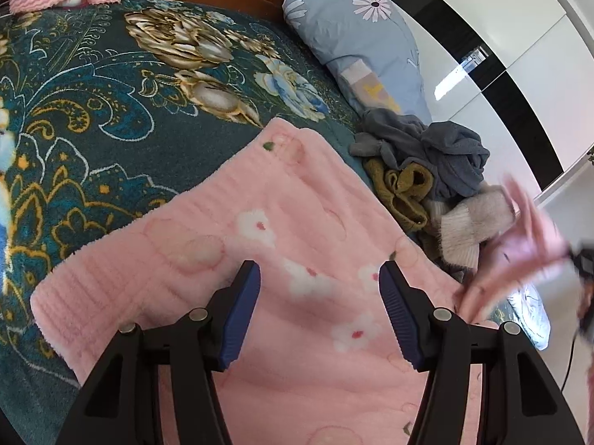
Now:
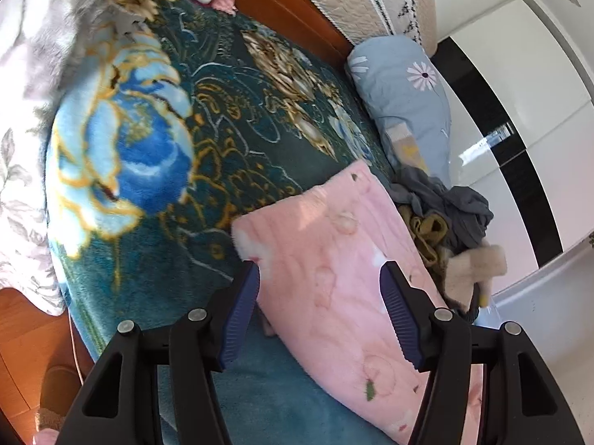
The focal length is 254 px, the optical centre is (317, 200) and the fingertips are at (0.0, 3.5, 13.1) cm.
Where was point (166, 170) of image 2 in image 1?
out of view
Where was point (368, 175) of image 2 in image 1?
[298, 135]
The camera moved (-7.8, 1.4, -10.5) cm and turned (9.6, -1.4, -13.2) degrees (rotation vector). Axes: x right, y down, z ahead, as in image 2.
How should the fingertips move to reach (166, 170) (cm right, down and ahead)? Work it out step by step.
Same point in image 1: out of view, so can't triangulate
Depth by eye ≈ 14.1 cm
Right of the camera ≈ -9.6 cm
Down from the camera ≈ -1.9 cm
Offset = (right, down, depth) - fingertips = (-9.6, -1.9, 14.1) - (0.0, 3.5, 13.1) = (-9.6, -5.4, 1.0) cm
Would closing now pinch that exact spot? no
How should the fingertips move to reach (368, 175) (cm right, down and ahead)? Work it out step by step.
Same point in image 1: (298, 135)
Lens distortion: small
Without the rotation = (298, 135) rotated by (-9.6, 1.4, 13.2) degrees = (315, 177)
Shift in x = 315 - 368 = -53 px
Pixels from centre = 315 - 317 = -2 px
Depth = (focal length * move right - pixels from centre * move ahead) / shift = (254 * (-7.8) - (-2) * (-10.5)) / (-53) = (-1981.2 - 21) / (-53) = -2002.2 / (-53) = 37.8 cm
Right of the camera ≈ 7.8 cm
Down from the camera ≈ -3.8 cm
Offset = (right, down, depth) - fingertips = (7.8, -3.8, 37.8) - (0.0, 3.5, 13.1) = (7.8, -7.3, 24.7) cm
Would closing now pinch that exact spot? no
